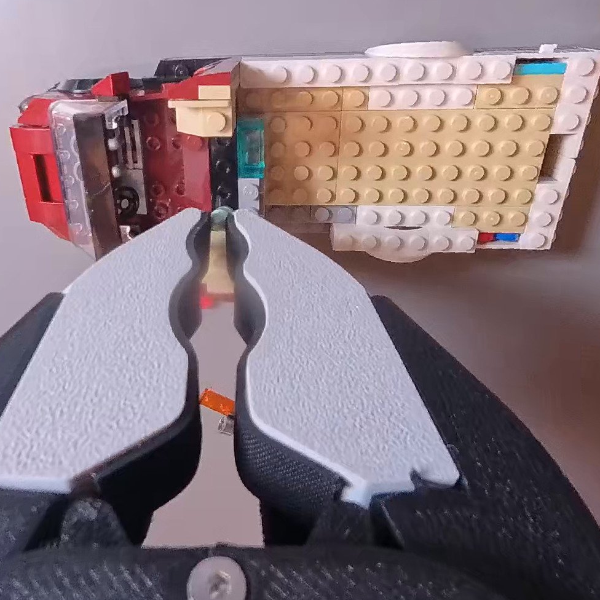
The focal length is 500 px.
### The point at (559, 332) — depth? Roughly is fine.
roughly 23 cm

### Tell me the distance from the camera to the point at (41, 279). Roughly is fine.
roughly 20 cm

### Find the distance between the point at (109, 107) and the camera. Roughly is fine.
roughly 12 cm

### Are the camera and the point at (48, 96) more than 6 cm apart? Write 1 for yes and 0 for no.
1

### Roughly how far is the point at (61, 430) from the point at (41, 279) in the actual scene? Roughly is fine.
roughly 16 cm

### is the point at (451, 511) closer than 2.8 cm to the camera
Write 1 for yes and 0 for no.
0

